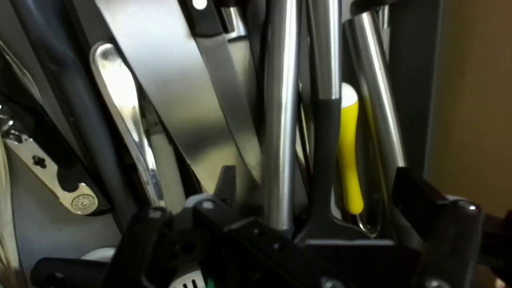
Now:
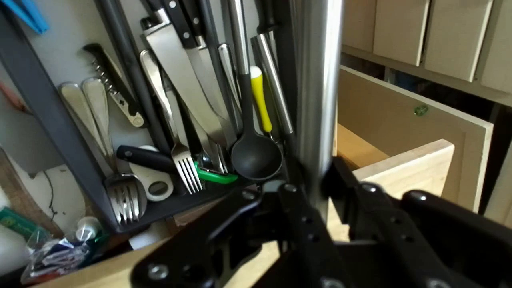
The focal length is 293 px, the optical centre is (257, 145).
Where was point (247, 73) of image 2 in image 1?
[336, 96]
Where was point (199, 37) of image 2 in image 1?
[231, 10]
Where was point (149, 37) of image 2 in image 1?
[103, 1]
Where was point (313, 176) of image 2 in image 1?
moved
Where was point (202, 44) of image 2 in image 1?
[237, 29]
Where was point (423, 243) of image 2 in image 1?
on the gripper
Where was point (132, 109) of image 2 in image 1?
[69, 177]
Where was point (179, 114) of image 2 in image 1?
[180, 183]
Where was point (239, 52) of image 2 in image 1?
[322, 48]
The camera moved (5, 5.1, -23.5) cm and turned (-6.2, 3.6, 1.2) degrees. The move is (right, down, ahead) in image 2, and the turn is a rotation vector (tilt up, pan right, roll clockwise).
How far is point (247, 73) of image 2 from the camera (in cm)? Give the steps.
Match in image 1: (336, 96)
Lens distortion: small
Corrected for the turn = (336, 96) rotated by (6.2, -3.6, -1.2) degrees = (317, 62)
Disparity in x = 317 - 247 = 70 px
Pixels from centre = 317 - 257 = 60 px
Depth = (focal length * move right - pixels from centre * move ahead) / disparity = (293 * 5 - 60 * (-23.5)) / 70 = (1465 - (-1410)) / 70 = 2875 / 70 = 41.1 cm
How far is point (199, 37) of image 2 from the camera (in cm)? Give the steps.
Match in image 1: (231, 10)
Lens distortion: small
Corrected for the turn = (231, 10) rotated by (6.2, -3.6, -1.2) degrees = (207, -31)
Disparity in y = -31 - 37 = -68 px
Pixels from centre = -31 - 145 = -176 px
Depth = (focal length * move down - pixels from centre * move ahead) / disparity = (293 * 5.1 - (-176) * (-23.5)) / (-68) = (1494.3 - 4136) / (-68) = -2641.7 / (-68) = 38.8 cm
